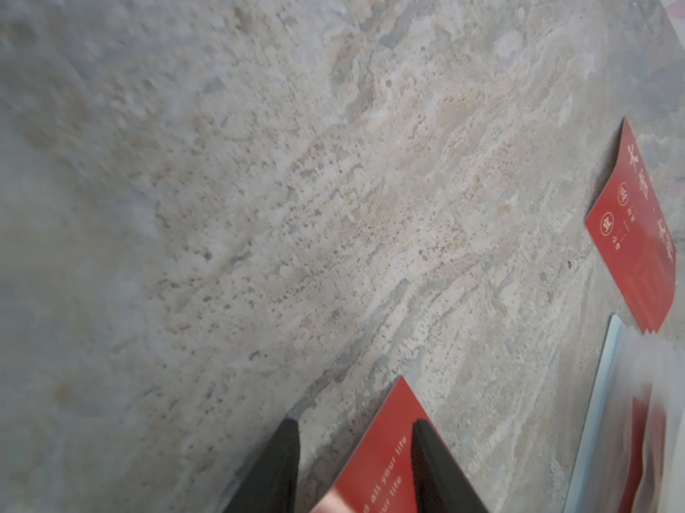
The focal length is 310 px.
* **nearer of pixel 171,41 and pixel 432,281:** Pixel 171,41.
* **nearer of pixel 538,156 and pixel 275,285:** Pixel 275,285.
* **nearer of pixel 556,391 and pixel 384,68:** Pixel 384,68.
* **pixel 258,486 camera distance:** 2.7 inches.
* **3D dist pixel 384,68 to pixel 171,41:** 2.7 inches.
